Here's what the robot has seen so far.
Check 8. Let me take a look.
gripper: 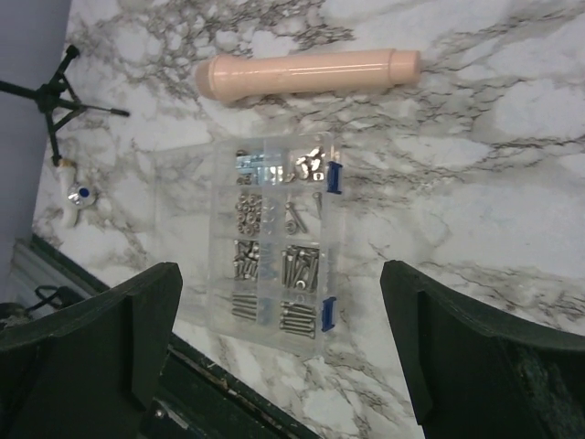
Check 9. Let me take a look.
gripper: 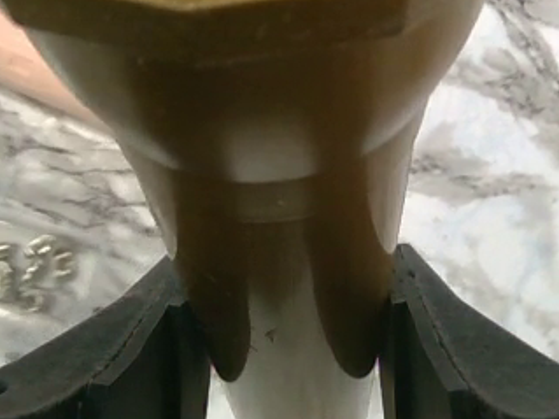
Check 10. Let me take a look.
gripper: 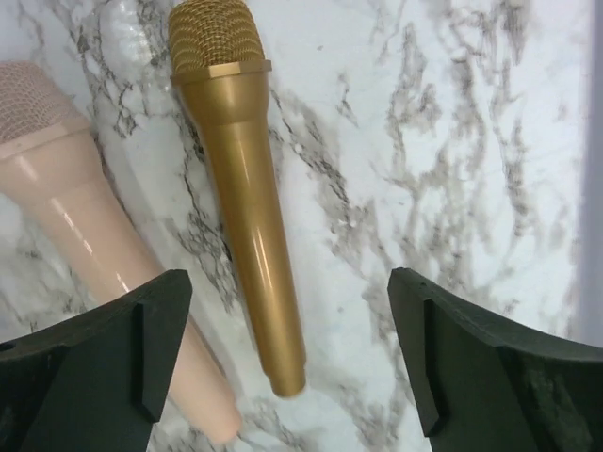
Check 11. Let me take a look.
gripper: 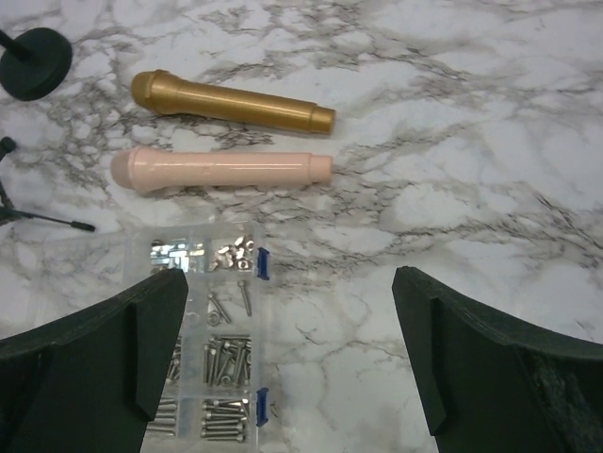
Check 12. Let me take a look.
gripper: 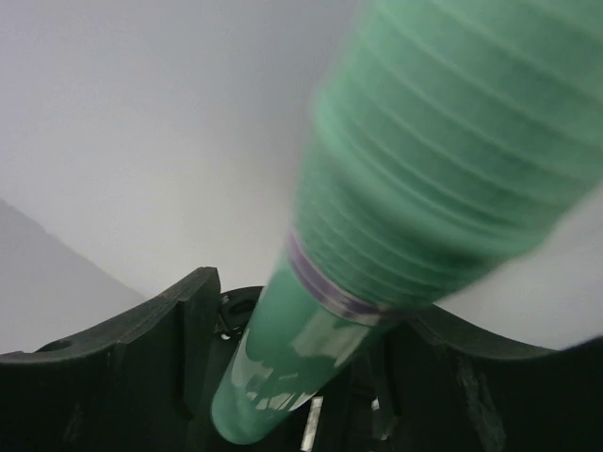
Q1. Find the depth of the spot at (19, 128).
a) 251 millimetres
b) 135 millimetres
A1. a

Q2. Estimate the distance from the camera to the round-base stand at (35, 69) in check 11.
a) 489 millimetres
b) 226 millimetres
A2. a

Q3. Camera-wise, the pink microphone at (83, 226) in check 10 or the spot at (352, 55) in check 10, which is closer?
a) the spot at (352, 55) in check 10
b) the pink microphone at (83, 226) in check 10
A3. b

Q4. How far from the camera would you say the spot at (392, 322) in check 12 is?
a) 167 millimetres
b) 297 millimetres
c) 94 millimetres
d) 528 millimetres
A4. c

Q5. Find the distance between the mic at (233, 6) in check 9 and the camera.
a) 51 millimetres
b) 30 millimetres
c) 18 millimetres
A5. a

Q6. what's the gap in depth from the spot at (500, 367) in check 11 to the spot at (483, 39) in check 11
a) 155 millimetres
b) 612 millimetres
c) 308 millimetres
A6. c

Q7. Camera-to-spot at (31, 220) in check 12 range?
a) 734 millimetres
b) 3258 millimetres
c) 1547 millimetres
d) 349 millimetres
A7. d

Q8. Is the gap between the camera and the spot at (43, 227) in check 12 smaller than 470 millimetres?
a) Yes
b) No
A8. a

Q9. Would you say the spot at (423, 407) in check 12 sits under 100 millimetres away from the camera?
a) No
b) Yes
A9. b

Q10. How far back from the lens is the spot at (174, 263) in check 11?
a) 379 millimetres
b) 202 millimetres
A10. a

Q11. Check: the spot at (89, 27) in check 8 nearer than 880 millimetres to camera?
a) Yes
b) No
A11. a

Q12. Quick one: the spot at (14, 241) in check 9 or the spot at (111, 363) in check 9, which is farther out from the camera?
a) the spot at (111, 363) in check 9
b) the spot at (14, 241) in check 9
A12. b

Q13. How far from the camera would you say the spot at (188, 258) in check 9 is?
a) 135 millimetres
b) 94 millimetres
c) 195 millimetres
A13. b

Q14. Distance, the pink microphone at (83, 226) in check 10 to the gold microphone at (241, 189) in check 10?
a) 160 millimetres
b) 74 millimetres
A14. b

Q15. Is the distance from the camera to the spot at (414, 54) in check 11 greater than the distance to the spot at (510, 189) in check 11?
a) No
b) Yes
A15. b

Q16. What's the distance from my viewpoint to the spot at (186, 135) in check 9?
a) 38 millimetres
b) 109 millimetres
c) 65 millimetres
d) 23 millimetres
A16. c

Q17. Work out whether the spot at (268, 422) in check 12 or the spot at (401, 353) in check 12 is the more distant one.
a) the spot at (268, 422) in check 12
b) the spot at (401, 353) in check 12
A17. a

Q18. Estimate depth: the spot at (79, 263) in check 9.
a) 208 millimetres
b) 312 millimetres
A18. b

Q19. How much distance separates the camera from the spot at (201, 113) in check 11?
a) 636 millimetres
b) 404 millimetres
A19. b

